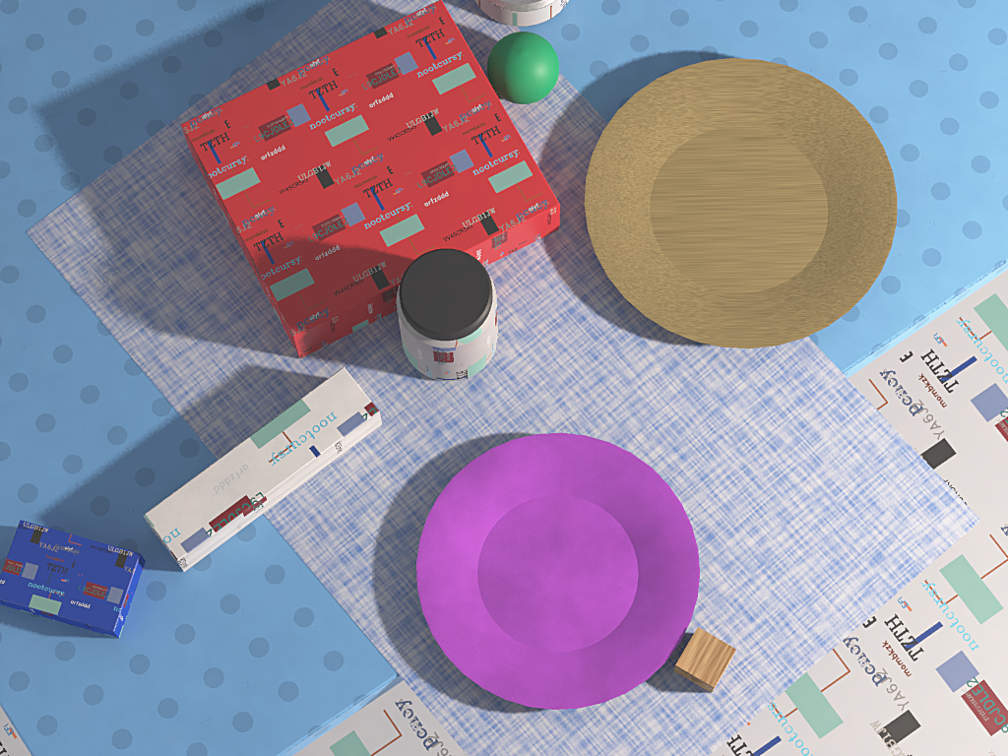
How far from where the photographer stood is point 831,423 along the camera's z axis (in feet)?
5.934

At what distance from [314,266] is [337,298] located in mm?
31

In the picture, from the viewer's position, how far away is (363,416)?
1.775m

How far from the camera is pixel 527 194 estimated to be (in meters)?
1.811

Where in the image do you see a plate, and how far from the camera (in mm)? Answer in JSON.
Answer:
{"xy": [740, 203], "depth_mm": 1860}

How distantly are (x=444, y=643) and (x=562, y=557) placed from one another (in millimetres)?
110

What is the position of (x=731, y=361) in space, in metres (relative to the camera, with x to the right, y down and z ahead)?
(0.174, -0.012, 1.825)

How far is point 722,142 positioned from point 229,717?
1.918ft

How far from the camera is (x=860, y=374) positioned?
8.251ft

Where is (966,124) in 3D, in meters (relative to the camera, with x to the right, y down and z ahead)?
(0.364, -0.200, 1.884)

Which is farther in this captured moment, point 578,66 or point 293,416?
point 578,66

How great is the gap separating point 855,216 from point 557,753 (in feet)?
1.557

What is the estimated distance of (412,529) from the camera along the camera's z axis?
5.861ft

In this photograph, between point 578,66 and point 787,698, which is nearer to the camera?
point 578,66

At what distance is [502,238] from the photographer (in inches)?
71.37

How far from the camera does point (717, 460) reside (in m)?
1.801

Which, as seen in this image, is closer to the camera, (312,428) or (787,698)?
(312,428)

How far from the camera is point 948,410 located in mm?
2502
